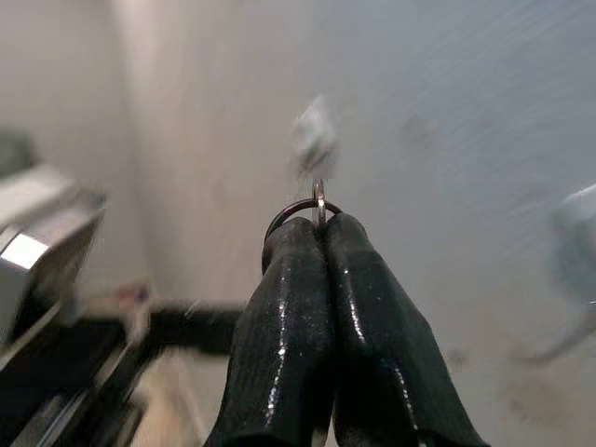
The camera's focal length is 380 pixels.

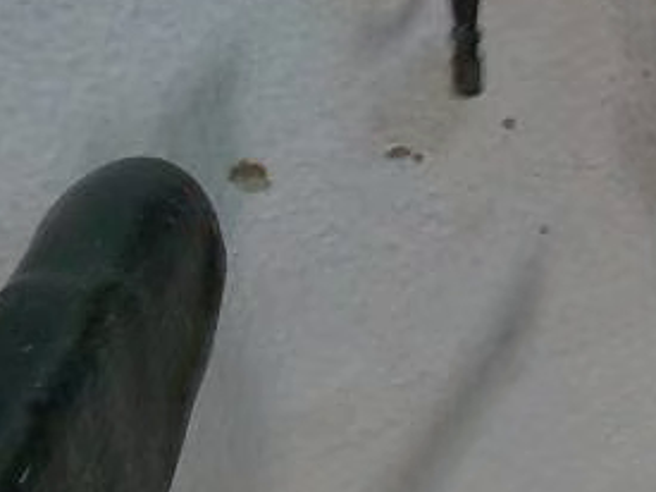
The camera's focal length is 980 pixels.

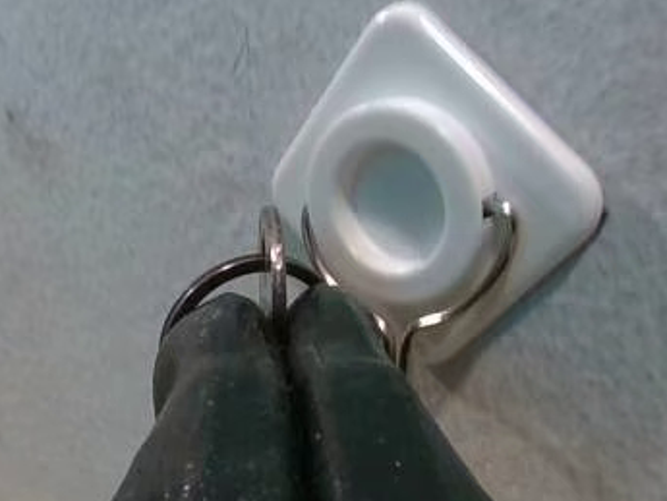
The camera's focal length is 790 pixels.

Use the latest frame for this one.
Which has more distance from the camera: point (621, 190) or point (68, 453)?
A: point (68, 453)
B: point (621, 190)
A
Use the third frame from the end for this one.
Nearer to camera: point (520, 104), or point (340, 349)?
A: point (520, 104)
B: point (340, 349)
B
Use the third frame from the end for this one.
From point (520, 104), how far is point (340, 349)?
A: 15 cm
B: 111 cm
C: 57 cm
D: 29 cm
A
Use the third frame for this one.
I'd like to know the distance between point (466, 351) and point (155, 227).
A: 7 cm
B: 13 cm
A
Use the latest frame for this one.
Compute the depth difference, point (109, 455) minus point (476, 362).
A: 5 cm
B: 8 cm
B
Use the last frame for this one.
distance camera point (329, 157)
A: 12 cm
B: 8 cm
A
